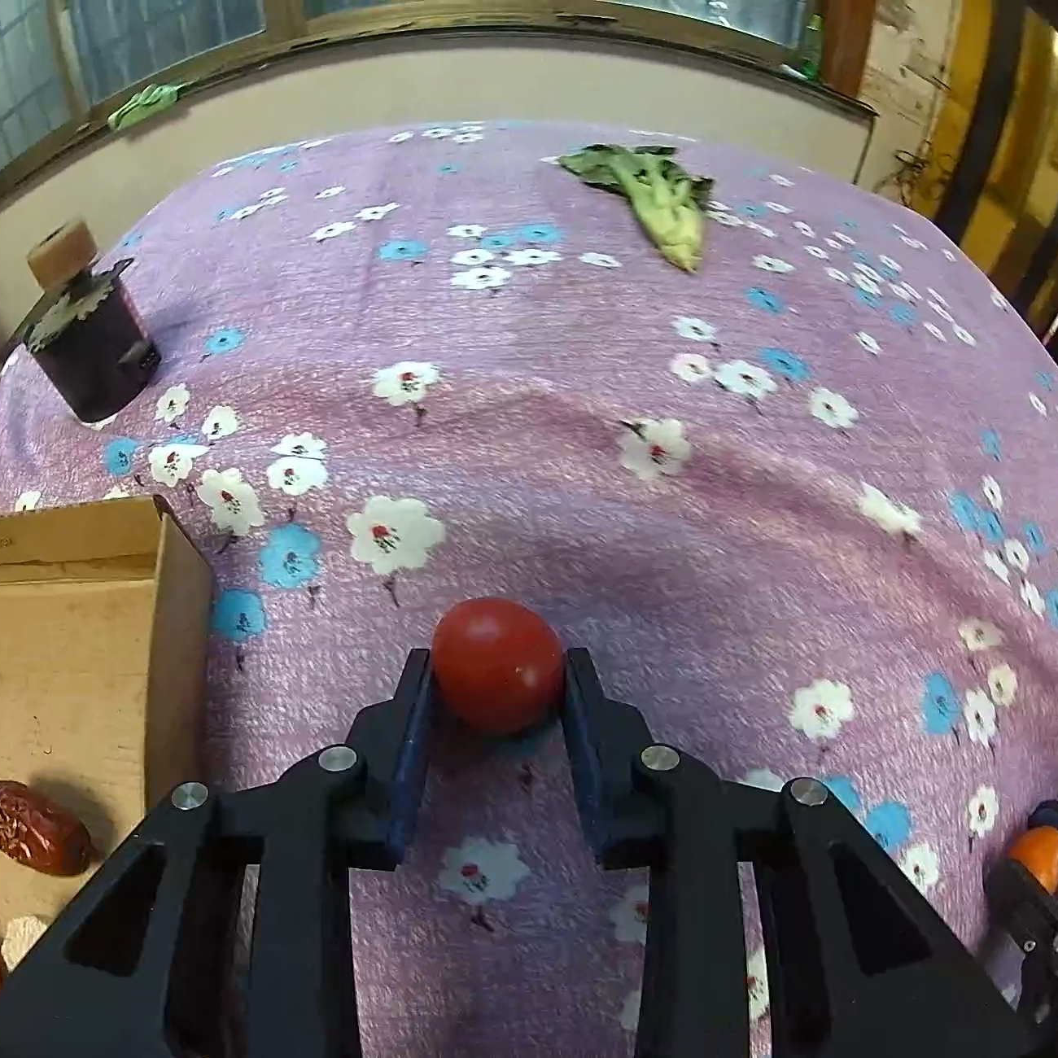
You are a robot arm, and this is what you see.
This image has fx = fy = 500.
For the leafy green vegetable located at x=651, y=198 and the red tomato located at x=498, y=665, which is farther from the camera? the leafy green vegetable
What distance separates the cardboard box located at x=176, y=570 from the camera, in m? about 0.112 m
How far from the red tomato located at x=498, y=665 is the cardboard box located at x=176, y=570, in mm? about 87 mm
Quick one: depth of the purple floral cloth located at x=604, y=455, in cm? about 15.3 cm
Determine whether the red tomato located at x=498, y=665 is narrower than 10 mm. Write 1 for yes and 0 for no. 0
